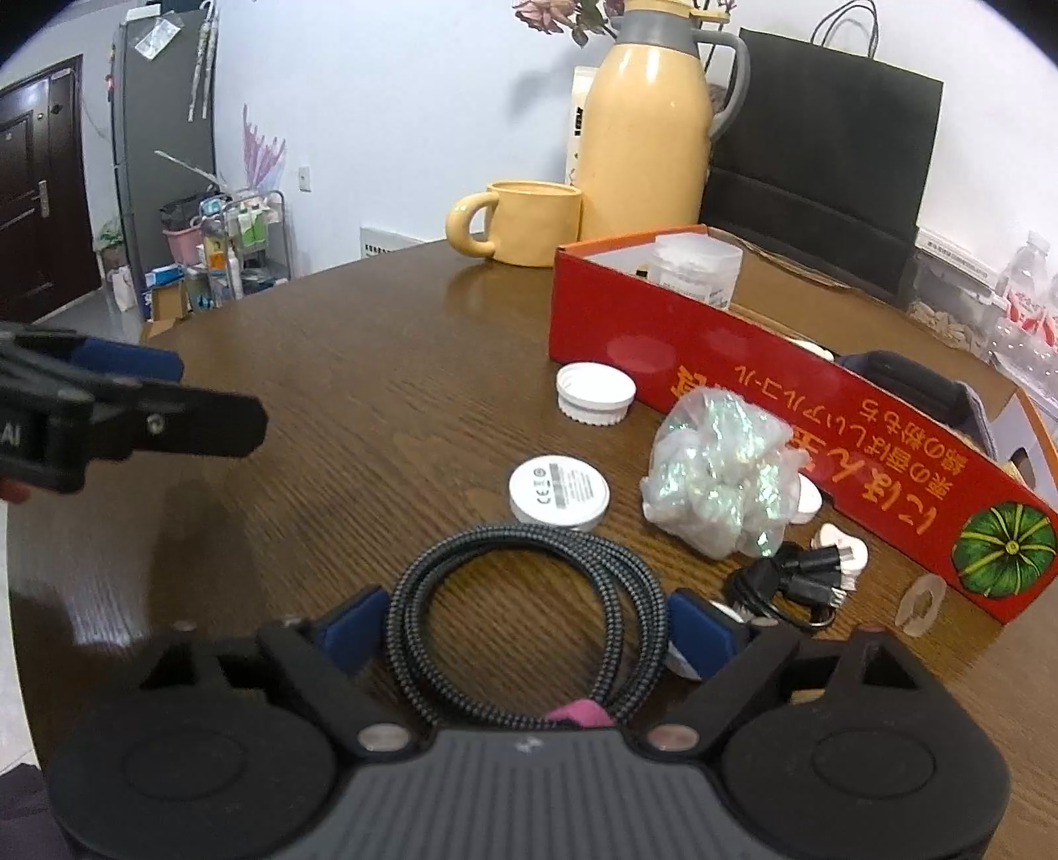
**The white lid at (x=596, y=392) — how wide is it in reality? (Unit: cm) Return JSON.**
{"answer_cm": 4.0}

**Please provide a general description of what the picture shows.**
The picture shows a gripper over a brown wooden table holding a coiled braided cable, small white round items, a crumpled iridescent bag and a red printed box, with a room visible in the background.

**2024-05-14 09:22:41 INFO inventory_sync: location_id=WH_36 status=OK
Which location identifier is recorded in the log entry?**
The recorded location identifier is WH_36.

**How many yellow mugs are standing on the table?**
There is one yellow mug on the table.

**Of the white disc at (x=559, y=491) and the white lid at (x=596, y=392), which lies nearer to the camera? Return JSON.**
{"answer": "white disc"}

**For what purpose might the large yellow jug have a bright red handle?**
The handle of the large yellow jug is grey, not bright red.

